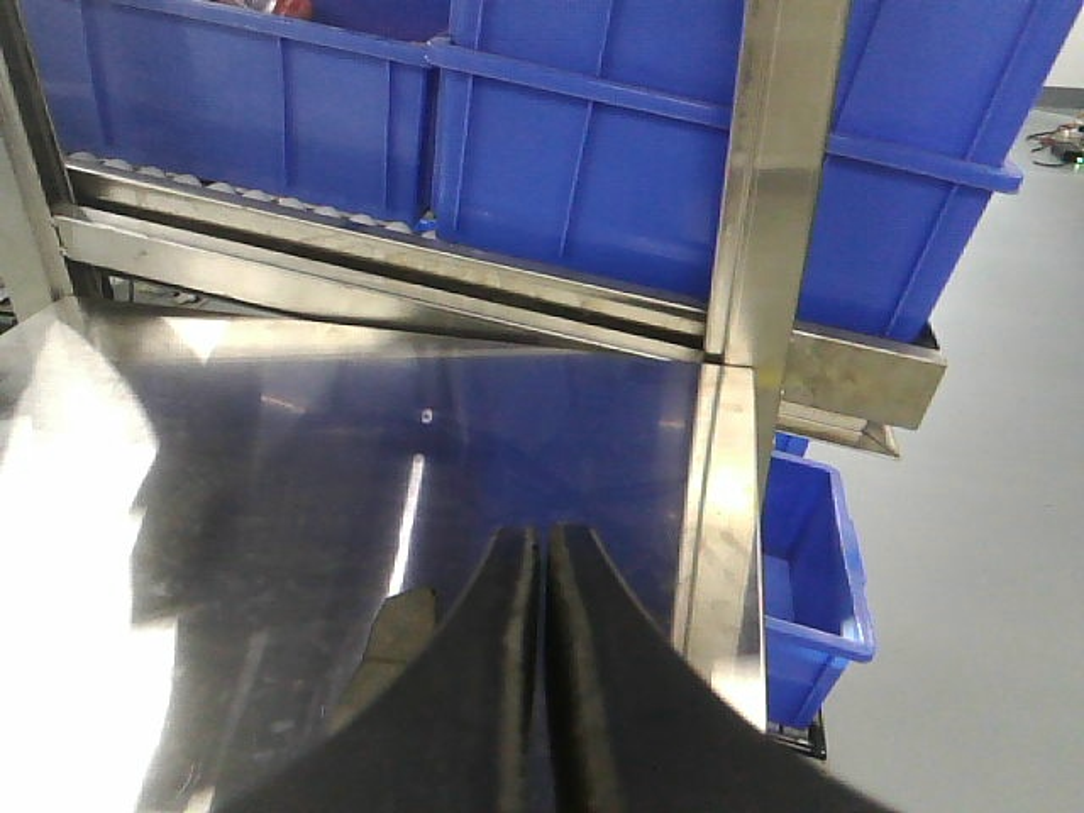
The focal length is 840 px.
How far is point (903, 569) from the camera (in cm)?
147.0
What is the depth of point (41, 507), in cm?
50.3
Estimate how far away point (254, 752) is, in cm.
37.1
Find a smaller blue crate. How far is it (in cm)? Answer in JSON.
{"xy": [815, 644], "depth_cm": 103.6}
